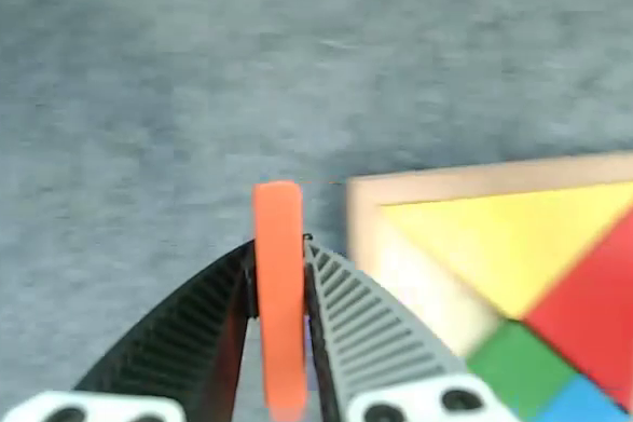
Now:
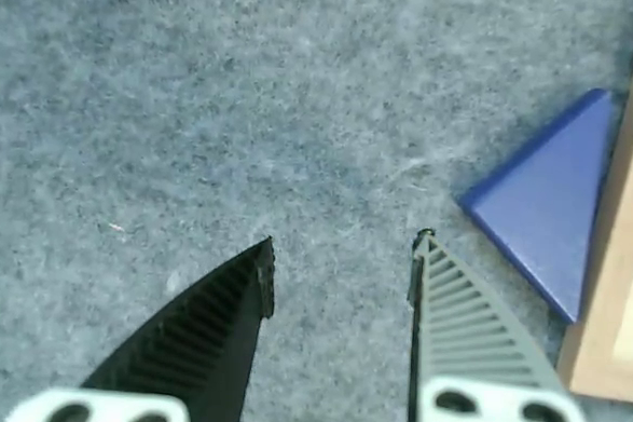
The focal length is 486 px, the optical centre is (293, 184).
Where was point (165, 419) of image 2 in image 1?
on the gripper
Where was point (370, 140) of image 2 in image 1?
hidden
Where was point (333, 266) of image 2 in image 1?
hidden
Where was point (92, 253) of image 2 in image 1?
hidden
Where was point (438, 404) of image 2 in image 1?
on the gripper
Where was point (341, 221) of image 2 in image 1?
hidden
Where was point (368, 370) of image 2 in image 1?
out of view
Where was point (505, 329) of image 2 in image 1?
on the gripper
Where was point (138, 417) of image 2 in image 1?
on the gripper
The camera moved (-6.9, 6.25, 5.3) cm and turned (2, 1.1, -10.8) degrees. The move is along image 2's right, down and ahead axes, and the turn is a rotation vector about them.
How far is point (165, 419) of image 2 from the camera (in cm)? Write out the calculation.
Same point in image 1: it moves with the camera, so can't triangulate
Estimated depth ≈ 7.2 cm
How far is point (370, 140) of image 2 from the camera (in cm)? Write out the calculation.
Same point in image 1: hidden, so can't triangulate
Estimated depth ≈ 13.8 cm
